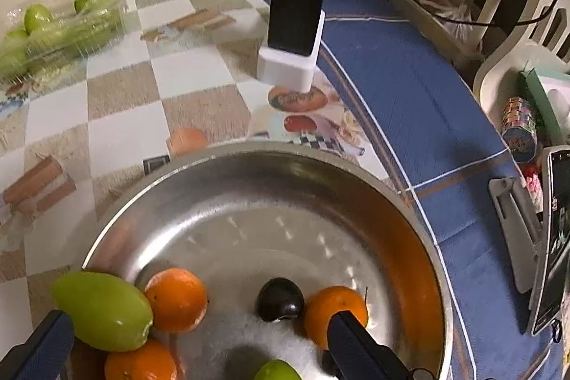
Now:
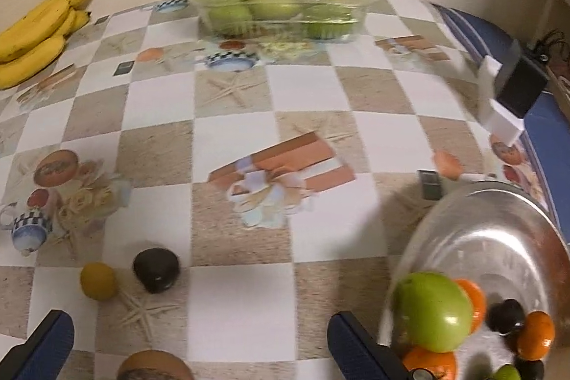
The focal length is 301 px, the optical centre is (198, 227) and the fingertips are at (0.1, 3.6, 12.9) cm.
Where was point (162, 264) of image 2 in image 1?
out of view
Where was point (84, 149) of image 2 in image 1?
out of view
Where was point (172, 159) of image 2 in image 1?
out of view
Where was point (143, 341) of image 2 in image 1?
out of view
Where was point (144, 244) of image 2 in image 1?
out of view
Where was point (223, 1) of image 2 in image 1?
[4, 50]
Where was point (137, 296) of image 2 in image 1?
out of view
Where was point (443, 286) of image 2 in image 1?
[95, 284]
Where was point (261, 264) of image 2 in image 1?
[7, 281]
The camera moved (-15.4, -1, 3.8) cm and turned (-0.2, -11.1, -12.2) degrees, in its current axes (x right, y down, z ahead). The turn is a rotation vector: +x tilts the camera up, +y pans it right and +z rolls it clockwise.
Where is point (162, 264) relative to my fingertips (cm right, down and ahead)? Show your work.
In image 1: out of view, so can't triangulate
Depth ≈ 17.9 cm
Right of the camera = (x - centre x) * depth / focal length = (162 - 198) * 17.9 / 301 = -2.1 cm
Down from the camera = (y - centre y) * depth / focal length = (264 - 227) * 17.9 / 301 = 2.2 cm
Offset = (right, down, depth) - fingertips = (-2.1, 2.2, 17.9) - (0.1, 3.6, 12.9) = (-2.2, -1.4, 5.0) cm
Is that point where the fingertips would close? no
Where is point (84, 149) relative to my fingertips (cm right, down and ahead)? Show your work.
In image 1: out of view, so can't triangulate
Depth ≈ 25.4 cm
Right of the camera ≈ -10.4 cm
Down from the camera ≈ -7.1 cm
Offset = (right, down, depth) - fingertips = (-10.4, -7.1, 25.4) - (0.1, 3.6, 12.9) = (-10.5, -10.7, 12.5) cm
Is that point where the fingertips would close? no
